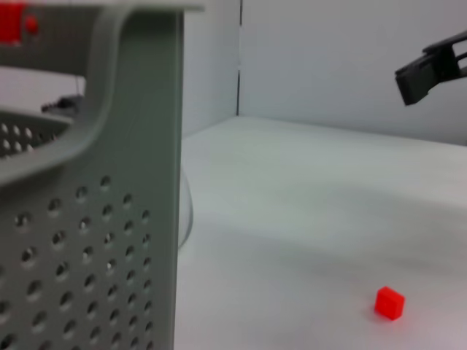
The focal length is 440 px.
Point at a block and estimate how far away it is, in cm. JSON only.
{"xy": [390, 302], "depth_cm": 29.8}
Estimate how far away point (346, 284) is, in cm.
33.6
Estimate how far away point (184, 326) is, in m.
0.29
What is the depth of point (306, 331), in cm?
28.7
